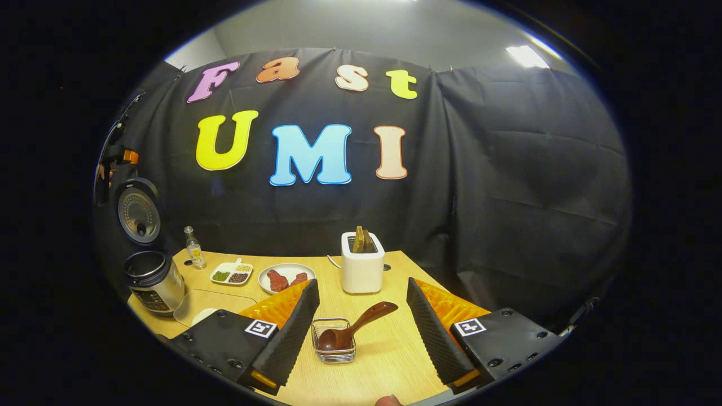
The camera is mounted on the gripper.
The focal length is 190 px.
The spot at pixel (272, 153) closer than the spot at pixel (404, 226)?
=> yes
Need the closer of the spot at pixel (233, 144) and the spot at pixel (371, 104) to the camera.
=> spot at pixel (233, 144)
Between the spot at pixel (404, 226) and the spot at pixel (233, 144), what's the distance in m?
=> 0.994
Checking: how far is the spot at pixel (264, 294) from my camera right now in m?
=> 0.449
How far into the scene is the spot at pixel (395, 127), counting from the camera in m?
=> 0.845
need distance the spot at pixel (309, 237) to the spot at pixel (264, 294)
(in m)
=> 0.412
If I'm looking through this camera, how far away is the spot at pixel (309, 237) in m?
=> 0.827
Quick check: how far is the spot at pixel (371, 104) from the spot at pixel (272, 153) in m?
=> 0.569
